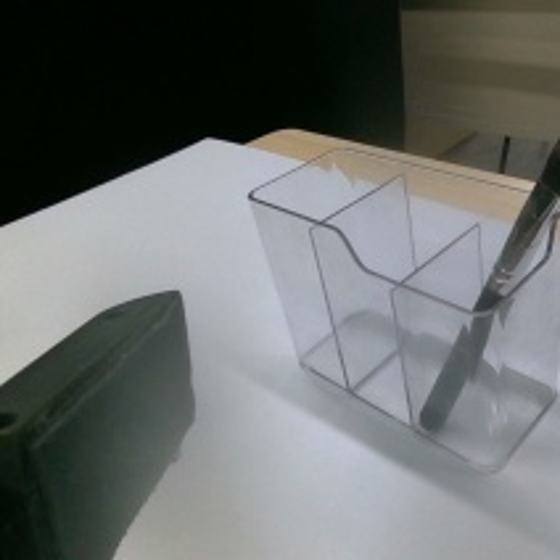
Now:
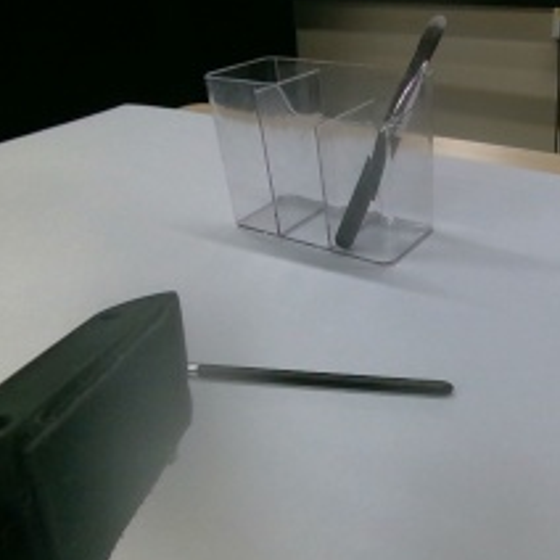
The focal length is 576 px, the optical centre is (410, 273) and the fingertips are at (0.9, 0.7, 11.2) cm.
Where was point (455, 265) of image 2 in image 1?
out of view
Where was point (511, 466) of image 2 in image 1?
out of view
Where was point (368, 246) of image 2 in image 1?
[465, 427]
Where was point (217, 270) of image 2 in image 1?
[266, 452]
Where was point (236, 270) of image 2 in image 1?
[289, 454]
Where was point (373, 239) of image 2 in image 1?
[473, 410]
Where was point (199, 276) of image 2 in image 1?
[243, 460]
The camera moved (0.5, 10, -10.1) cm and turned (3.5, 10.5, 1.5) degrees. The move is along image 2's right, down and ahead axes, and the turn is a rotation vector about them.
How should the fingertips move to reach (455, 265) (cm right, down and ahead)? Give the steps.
In image 1: out of view, so can't triangulate
Estimated depth ≈ 33.6 cm
Right of the camera = (x - centre x) · depth / focal length = (455 - 410) · 33.6 / 576 = 2.6 cm
Down from the camera = (y - centre y) · depth / focal length = (265 - 273) · 33.6 / 576 = -0.5 cm
Offset = (right, down, depth) - fingertips = (2.6, -0.5, 33.6) - (0.9, 0.7, 11.2) = (1.7, -1.2, 22.4) cm
Between the fingers? no
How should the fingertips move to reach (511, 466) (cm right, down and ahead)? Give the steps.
In image 1: out of view, so can't triangulate
Estimated depth ≈ 21.1 cm
Right of the camera = (x - centre x) · depth / focal length = (511 - 410) · 21.1 / 576 = 3.7 cm
Down from the camera = (y - centre y) · depth / focal length = (466 - 273) · 21.1 / 576 = 7.1 cm
Offset = (right, down, depth) - fingertips = (3.7, 7.1, 21.1) - (0.9, 0.7, 11.2) = (2.8, 6.4, 9.9) cm
Between the fingers? no
